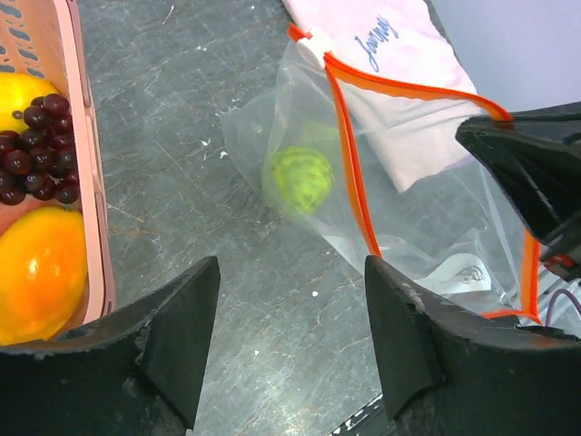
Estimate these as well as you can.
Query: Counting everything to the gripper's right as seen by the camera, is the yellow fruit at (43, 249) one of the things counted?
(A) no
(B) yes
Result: A
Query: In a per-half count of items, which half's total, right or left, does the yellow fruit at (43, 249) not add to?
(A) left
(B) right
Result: B
